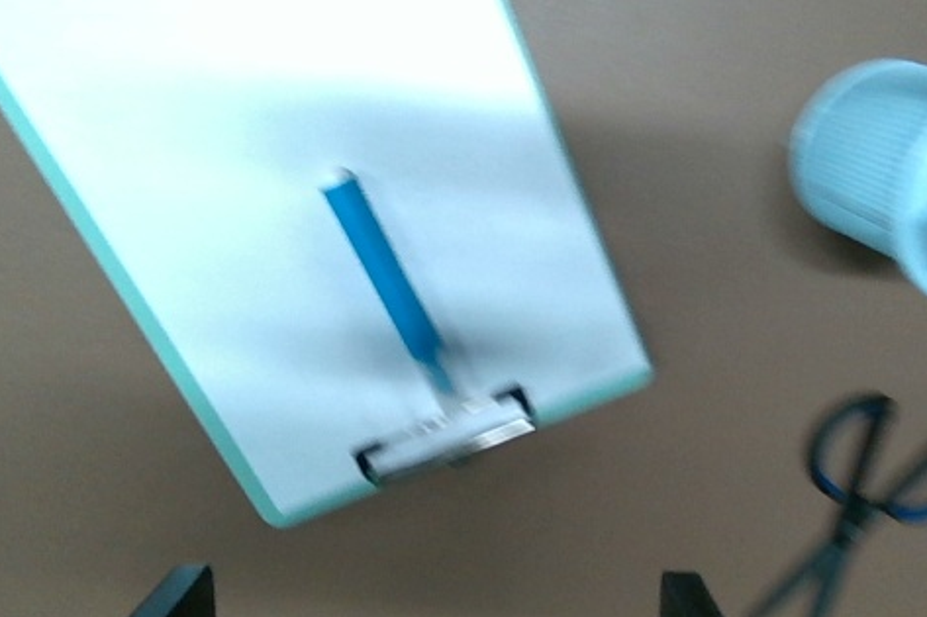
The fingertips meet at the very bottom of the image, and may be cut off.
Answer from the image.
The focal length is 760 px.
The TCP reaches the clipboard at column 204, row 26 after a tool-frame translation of 113 millimeters left, 164 millimeters up and 182 millimeters forward.
